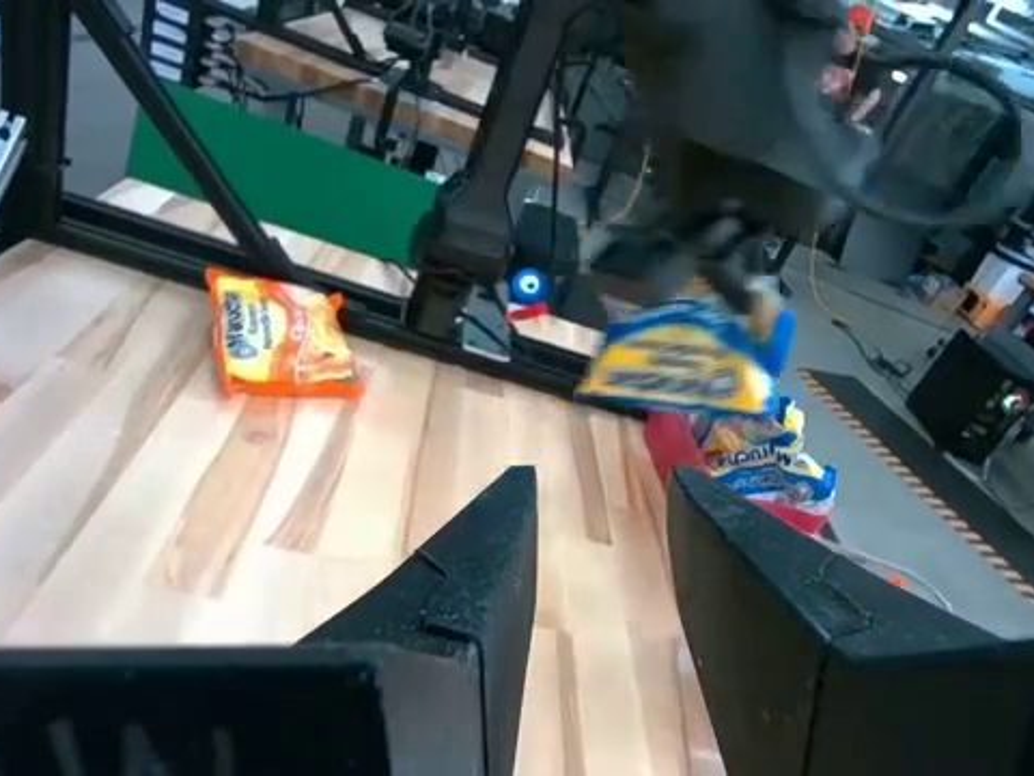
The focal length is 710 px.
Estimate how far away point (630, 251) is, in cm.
37.3
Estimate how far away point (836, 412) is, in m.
3.238
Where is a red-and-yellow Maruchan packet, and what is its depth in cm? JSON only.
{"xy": [281, 345], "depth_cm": 57.2}
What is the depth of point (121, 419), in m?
0.480
